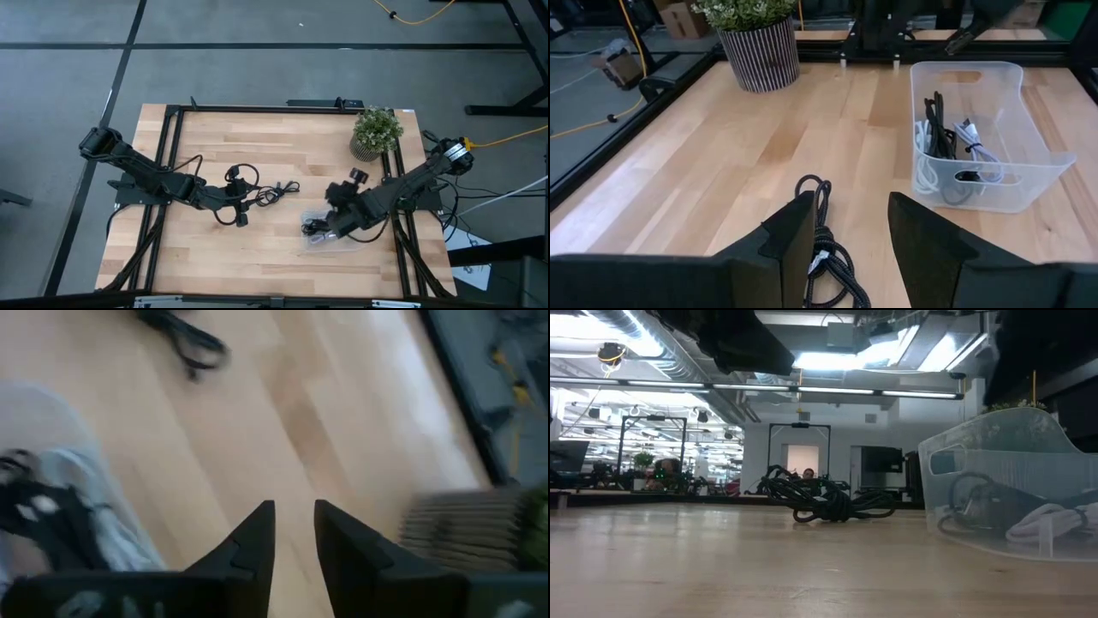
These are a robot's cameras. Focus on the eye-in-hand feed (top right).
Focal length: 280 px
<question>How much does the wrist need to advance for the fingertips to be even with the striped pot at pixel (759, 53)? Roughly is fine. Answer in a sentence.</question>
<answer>The along-axis distance from the fingertips to the striped pot at pixel (759, 53) works out to 42 cm.</answer>
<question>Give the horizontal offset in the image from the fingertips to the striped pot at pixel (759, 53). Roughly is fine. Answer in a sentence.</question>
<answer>Measured left/right from the fingertips, the striped pot at pixel (759, 53) sits 13 cm left.</answer>
